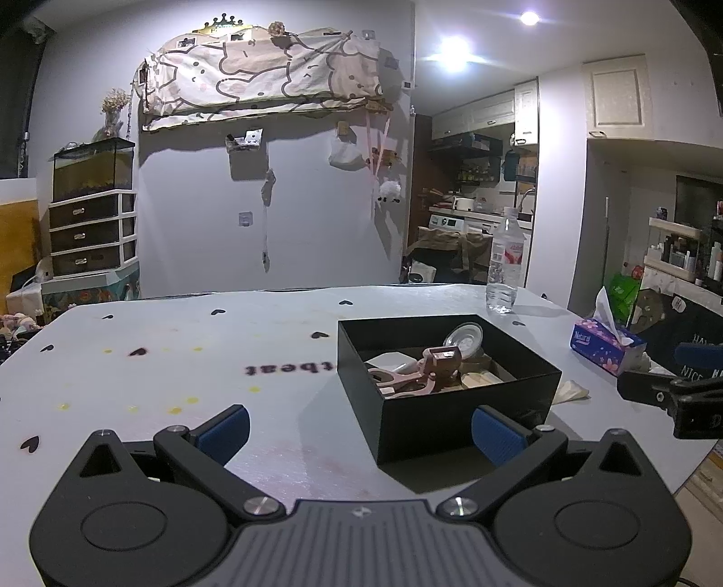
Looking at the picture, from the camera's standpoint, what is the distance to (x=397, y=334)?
43.7cm

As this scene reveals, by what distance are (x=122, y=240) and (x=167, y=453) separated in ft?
4.152

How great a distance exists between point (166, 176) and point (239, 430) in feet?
4.512

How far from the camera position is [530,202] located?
235.4 centimetres

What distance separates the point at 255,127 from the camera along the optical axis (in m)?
1.108

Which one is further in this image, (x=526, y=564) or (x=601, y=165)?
(x=601, y=165)

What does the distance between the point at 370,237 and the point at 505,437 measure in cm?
136.8

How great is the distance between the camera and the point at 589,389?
1.313 ft

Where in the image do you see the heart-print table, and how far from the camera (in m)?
[180,361], 0.429 m

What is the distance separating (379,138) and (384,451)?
1308 millimetres

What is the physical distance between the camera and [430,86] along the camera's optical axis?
89.17 inches

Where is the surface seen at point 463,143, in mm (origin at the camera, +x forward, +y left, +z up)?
(2783, -979, 1774)

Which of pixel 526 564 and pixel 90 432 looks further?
pixel 90 432

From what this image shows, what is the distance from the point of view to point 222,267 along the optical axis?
1.293 metres

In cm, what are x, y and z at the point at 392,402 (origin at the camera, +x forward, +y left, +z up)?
(25.4, -2.4, -5.7)

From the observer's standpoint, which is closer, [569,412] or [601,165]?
[569,412]

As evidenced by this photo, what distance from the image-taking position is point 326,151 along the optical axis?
4.007 ft

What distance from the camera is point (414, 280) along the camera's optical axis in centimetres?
144.5
